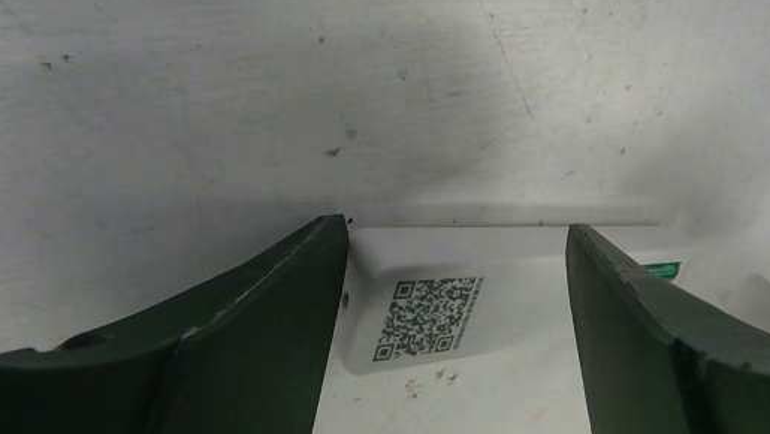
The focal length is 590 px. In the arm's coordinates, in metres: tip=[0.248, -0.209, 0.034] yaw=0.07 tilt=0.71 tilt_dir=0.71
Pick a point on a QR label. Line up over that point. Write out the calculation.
QR label: pixel (428, 315)
Where the gripper would land: (412, 195)
Error right in the image ≈ -0.007 m (as if seen from straight overhead; perspective puts the point's pixel right of the landing spot)
Error up in the image ≈ -0.027 m
Image right, in the arm's axes = (cos(yaw), sin(yaw)) = (cos(0.07), sin(0.07)) = (0.998, 0.070)
Image up, in the arm's axes = (-sin(yaw), cos(yaw)) = (-0.070, 0.998)
Move = error right × image right + error up × image up = -0.007 × (0.998, 0.070) + (-0.027) × (-0.070, 0.998) = (-0.005, -0.027) m
Target = tip + move = (0.248, -0.209) + (-0.005, -0.027) = (0.243, -0.236) m
Distance to move = √((-0.005)² + (-0.027)²) = 0.027 m
Lined up before moving (within 0.02 m)? 0.027 ≥ 0.02, so no
